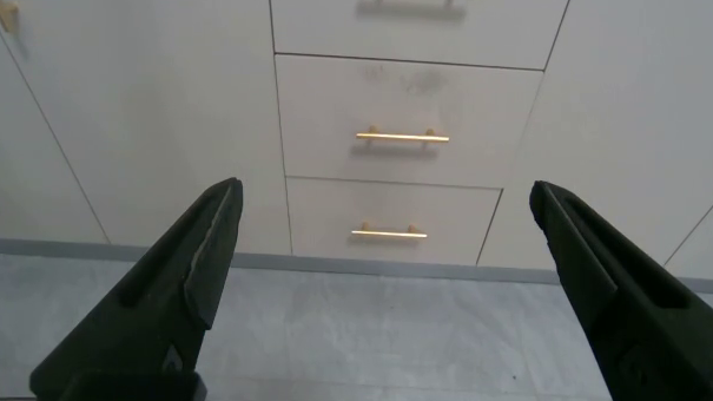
Q: what's the real distance the spot at pixel (579, 15) to the bottom drawer near (391, 208)
A rough figure will do.
A: Around 432 millimetres, point to point.
Q: Guess how far the bottom drawer near (391, 208) is from the lens. A rough figure will do.
A: It's about 762 millimetres away.
Q: For this image, determine the depth of the spot at pixel (314, 393). A rough figure will do.
A: 678 millimetres.
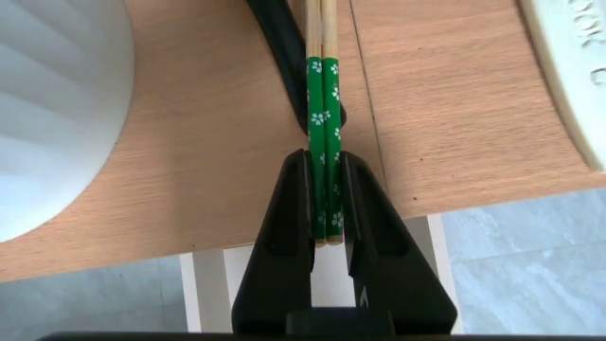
Q: what's the real distance the black utensil near (275, 47) to the spot at pixel (475, 20)
A rough figure will do.
A: Around 96 millimetres, point to point.
Q: Guess how far the black utensil near (275, 47) is from the lens. A rough figure will do.
A: It's about 155 millimetres away.
Q: For this image, determine the depth of the spot at pixel (588, 55). A rough figure will do.
A: 138 millimetres.
